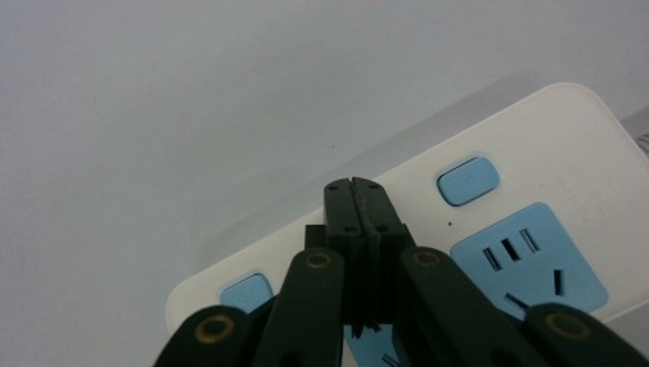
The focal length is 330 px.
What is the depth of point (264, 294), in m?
0.11
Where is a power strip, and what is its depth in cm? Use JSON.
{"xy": [562, 155], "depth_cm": 10.7}
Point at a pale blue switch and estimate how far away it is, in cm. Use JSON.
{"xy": [472, 179], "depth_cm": 10.8}
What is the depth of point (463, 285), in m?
0.06
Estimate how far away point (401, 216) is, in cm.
11.1
